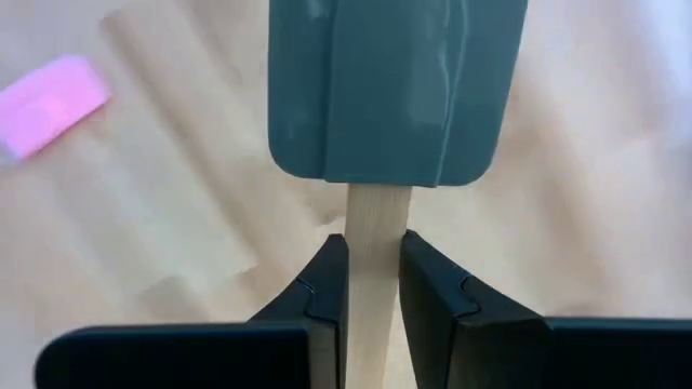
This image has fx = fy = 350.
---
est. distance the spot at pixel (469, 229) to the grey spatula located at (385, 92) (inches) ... 5.8
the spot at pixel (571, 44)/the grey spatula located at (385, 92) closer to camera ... grey spatula located at (385, 92)
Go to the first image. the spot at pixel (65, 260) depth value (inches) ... 7.8
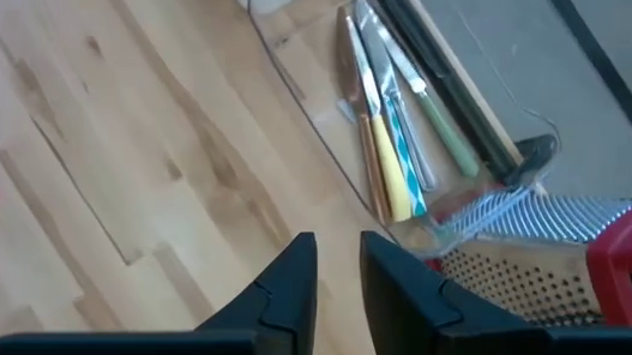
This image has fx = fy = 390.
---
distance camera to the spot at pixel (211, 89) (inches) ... 15.3
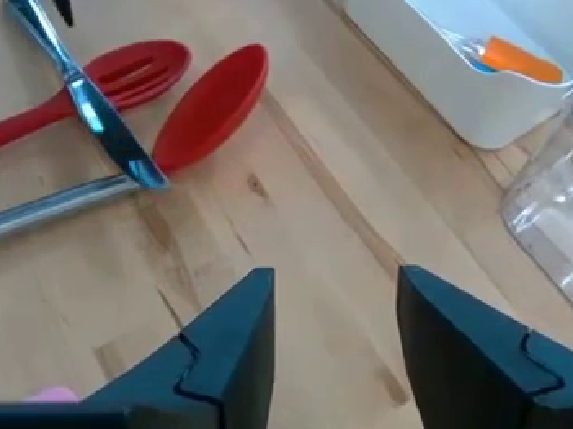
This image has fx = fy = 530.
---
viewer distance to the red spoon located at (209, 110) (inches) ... 12.6
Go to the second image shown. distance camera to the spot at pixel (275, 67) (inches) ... 15.8
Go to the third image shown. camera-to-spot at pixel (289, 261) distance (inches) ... 12.5
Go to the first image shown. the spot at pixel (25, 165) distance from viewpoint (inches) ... 7.5
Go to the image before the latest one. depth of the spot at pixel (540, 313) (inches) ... 10.7
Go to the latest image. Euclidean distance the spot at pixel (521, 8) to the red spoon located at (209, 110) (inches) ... 11.1
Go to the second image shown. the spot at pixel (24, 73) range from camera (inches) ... 14.2
